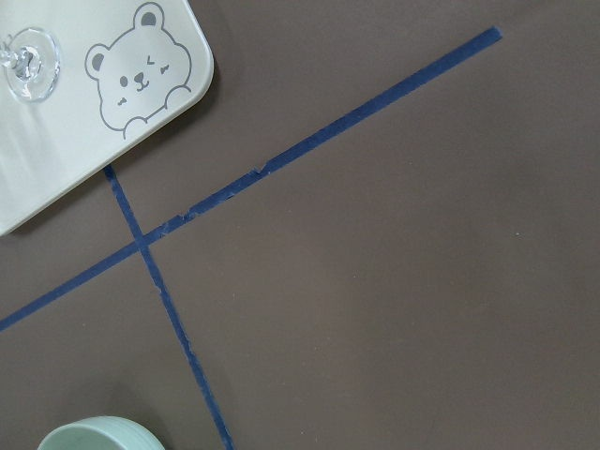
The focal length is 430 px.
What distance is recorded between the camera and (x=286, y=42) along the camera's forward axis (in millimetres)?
332

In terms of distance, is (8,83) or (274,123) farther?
(8,83)

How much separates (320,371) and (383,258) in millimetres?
103

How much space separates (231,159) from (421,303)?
0.18 m

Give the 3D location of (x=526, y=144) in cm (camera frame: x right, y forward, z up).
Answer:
(14.7, 28.2, 5.1)

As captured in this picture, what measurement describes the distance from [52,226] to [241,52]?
250mm

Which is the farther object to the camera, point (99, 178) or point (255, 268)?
point (99, 178)

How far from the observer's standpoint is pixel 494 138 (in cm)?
28.8

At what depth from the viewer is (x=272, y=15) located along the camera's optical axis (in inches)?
13.15

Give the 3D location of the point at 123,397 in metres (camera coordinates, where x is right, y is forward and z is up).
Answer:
(-0.166, 0.403, -0.162)

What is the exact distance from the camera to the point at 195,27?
1.155 feet

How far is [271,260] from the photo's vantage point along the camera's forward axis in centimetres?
34.6

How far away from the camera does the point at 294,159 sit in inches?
13.18

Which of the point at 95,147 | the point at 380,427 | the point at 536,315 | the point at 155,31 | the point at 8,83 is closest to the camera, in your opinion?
the point at 536,315

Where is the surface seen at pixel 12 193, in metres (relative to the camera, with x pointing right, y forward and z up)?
(-0.287, 0.430, 0.030)

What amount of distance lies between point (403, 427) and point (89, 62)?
40.6 centimetres

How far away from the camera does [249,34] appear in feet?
1.12

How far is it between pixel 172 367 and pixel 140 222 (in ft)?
0.43

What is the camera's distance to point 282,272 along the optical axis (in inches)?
13.54

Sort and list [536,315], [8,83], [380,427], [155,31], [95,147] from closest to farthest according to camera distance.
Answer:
[536,315] → [380,427] → [155,31] → [95,147] → [8,83]

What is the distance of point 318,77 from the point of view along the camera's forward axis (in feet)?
1.07

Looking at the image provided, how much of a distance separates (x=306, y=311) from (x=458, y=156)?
16.1 centimetres

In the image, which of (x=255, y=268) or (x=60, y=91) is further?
(x=60, y=91)
